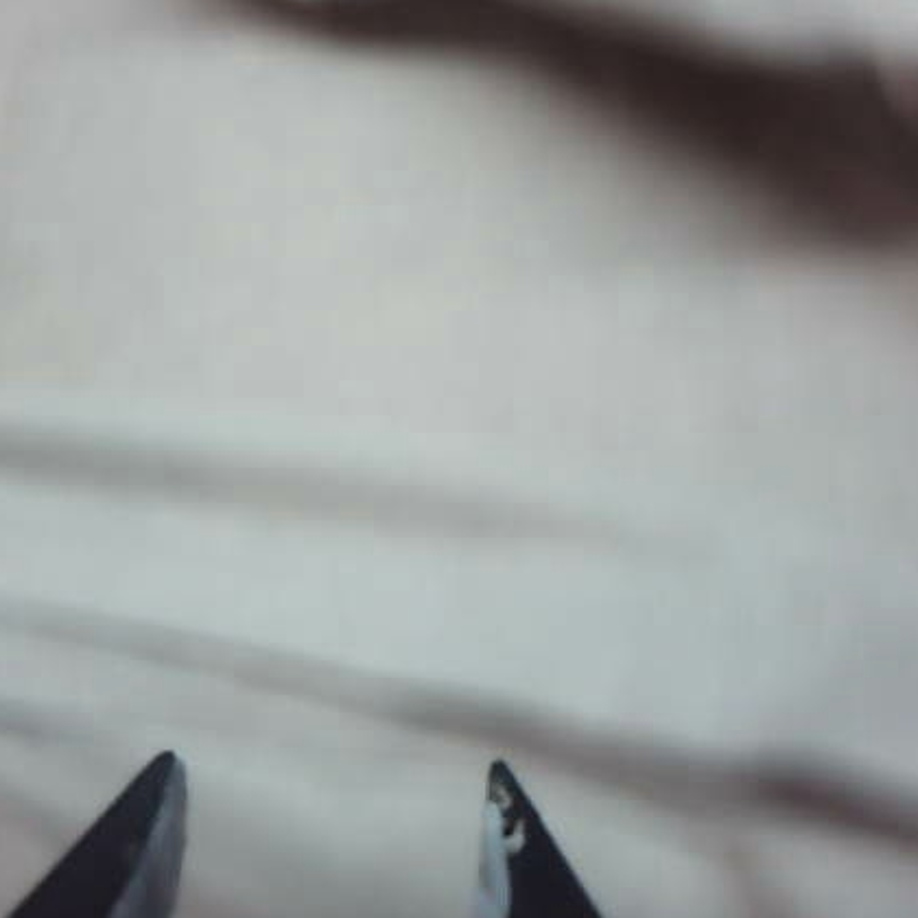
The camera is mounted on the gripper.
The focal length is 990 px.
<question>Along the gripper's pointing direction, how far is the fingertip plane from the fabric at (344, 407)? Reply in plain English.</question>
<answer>About 0.10 metres, forward only.</answer>
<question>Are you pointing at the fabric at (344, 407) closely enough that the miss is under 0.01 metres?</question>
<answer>No</answer>
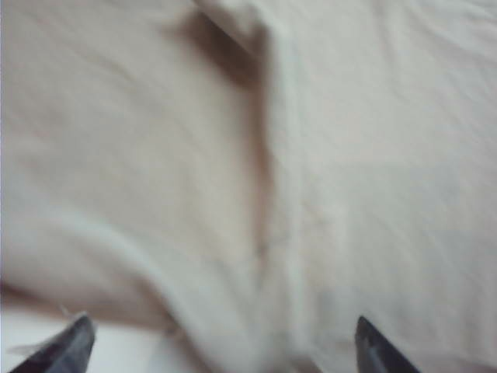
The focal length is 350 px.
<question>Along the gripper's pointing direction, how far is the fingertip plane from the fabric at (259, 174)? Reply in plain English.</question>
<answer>About 0.12 metres, forward only.</answer>
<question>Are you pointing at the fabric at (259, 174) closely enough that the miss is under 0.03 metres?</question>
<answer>Yes</answer>
